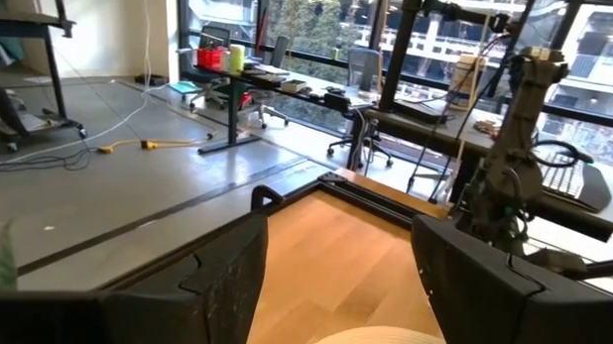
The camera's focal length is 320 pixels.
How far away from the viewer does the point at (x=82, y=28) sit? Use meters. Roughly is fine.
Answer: 4.38 m
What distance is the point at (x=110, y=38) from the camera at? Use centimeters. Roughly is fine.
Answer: 465 cm
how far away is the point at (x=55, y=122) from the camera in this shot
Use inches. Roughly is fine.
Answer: 123 in
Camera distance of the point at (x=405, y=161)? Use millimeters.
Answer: 3473 mm
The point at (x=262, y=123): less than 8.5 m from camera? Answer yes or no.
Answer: yes
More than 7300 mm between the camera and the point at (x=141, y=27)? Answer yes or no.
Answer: no
